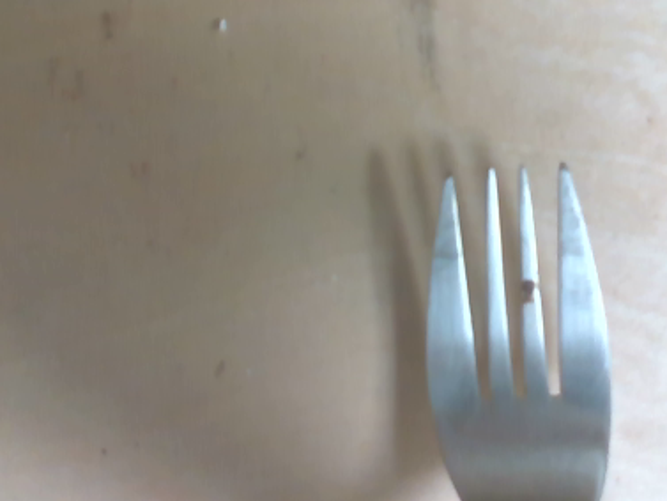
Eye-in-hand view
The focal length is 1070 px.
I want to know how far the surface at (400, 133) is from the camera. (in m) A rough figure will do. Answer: It's roughly 0.16 m from the lens.
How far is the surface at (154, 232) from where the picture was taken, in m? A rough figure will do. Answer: I'd estimate 0.16 m.
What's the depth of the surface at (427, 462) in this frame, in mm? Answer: Approximately 165 mm.
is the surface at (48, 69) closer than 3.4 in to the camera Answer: nope
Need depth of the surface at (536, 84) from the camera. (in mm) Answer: I'd estimate 161 mm.
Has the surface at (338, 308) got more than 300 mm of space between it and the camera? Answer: nope
